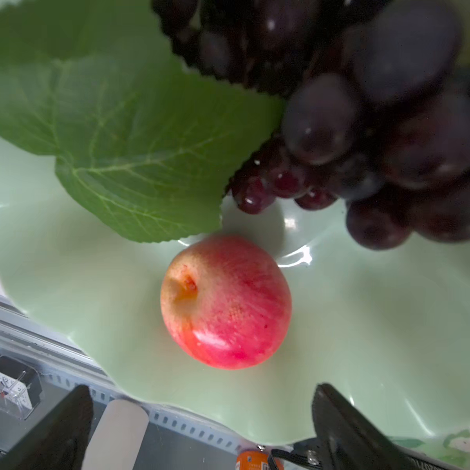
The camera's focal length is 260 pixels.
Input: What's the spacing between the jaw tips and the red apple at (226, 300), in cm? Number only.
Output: 3.5
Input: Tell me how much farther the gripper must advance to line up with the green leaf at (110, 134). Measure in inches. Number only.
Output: 0.5
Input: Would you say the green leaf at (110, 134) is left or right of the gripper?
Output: left
